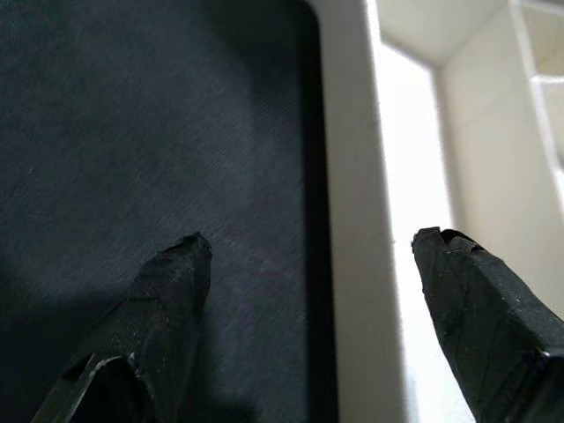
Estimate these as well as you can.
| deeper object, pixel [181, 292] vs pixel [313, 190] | pixel [313, 190] |
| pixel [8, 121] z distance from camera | 12.8cm |
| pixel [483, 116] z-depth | 19.5cm |
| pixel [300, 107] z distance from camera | 18.6cm |
